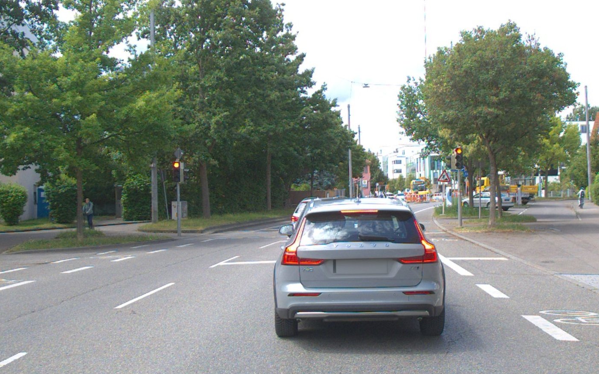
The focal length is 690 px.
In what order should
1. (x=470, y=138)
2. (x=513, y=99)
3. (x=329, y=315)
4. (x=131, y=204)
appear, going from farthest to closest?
(x=131, y=204), (x=470, y=138), (x=513, y=99), (x=329, y=315)

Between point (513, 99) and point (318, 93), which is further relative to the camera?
point (318, 93)

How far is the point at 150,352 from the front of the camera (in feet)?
23.3

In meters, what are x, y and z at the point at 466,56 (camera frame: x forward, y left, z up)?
(25.32, -6.11, 4.55)

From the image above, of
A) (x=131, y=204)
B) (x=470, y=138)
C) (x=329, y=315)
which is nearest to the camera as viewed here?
(x=329, y=315)

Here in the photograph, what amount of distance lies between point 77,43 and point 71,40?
0.20 m

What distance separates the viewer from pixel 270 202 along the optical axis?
167 ft

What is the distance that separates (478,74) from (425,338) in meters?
18.8

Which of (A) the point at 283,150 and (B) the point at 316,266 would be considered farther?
(A) the point at 283,150

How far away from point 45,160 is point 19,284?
50.1ft

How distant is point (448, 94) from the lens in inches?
979

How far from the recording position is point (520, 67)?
23869 millimetres

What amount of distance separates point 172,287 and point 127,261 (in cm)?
694

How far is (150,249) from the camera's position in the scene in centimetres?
2449

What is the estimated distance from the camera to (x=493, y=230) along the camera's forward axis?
25473mm

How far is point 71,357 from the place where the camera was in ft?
23.3

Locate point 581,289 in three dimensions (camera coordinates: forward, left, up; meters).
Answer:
(11.30, -4.66, -1.61)

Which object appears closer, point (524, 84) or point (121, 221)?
point (524, 84)

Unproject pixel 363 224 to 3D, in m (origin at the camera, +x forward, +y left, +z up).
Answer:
(8.60, -0.80, -0.45)

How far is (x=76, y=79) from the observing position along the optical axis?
23.7m

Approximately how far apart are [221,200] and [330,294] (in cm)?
4617

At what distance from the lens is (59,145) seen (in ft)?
80.1

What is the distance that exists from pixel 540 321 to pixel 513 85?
16710 mm
